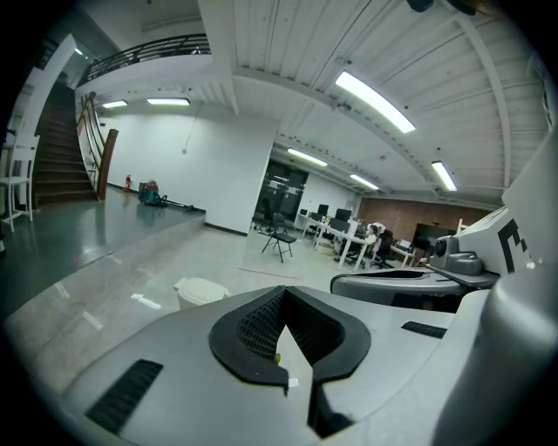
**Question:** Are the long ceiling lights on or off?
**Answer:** The ceiling lights are on.

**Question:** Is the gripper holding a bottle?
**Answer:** No, it isn't.

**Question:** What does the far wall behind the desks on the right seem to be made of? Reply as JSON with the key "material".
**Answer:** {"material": "brick"}

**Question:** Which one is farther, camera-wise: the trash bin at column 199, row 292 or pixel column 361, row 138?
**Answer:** Pixel column 361, row 138.

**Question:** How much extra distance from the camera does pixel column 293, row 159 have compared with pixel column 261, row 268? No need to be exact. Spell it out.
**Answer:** Two hundred sixty-four centimetres.

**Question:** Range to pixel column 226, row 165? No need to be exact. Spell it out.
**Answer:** Two hundred sixty-four centimetres.

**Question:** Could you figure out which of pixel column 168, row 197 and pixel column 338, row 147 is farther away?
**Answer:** Pixel column 338, row 147.

